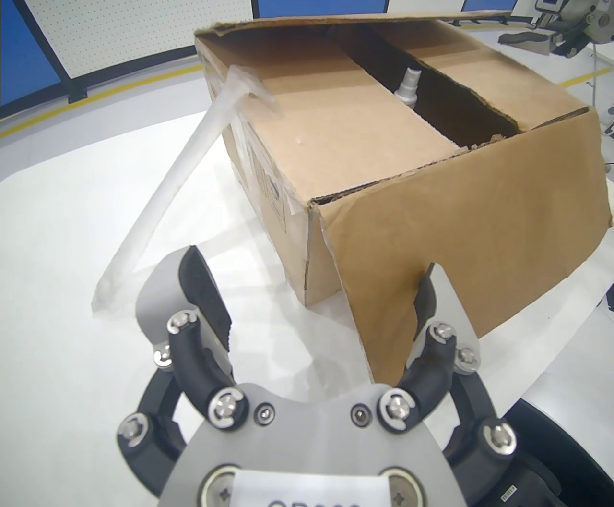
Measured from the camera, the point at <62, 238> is 27.4 cm away.
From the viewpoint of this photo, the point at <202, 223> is 29.8 cm away.
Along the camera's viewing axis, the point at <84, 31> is 128.6 cm out.
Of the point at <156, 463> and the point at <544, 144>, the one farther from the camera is the point at <544, 144>.
